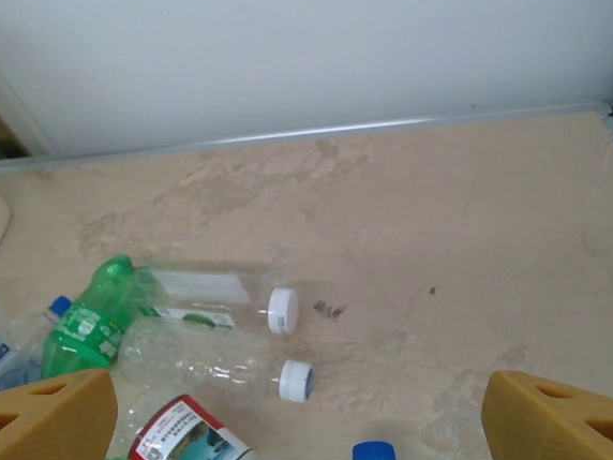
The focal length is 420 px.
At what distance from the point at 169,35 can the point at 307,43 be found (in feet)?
0.639

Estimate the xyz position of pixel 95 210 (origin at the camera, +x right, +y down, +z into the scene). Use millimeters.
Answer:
(-291, -27, 575)

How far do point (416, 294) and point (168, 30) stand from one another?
1.604 feet

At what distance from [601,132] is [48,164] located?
0.789 meters

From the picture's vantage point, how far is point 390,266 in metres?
0.429

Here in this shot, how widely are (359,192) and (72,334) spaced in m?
0.335

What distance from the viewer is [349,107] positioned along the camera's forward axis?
0.652m

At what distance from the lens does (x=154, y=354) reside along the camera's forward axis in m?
0.342

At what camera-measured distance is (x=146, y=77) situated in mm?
647

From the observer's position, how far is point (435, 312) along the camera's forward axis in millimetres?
387

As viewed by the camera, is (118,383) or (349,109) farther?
(349,109)

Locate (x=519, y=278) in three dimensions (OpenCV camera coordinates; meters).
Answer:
(0.198, 0.045, 0.395)

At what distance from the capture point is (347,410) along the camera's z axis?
0.344 m

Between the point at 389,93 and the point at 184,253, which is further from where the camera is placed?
the point at 389,93

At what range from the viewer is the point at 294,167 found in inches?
21.89

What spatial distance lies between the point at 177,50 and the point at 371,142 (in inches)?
12.31

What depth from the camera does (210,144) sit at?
0.637 m

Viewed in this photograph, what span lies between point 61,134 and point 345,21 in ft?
1.770

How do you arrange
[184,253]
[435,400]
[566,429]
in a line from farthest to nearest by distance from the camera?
[184,253]
[435,400]
[566,429]

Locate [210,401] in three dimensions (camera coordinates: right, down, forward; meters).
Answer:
(-0.085, 0.152, 0.369)

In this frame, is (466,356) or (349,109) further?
(349,109)

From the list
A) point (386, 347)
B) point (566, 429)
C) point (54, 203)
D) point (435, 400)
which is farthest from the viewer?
point (54, 203)

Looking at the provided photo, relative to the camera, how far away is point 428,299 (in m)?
0.397
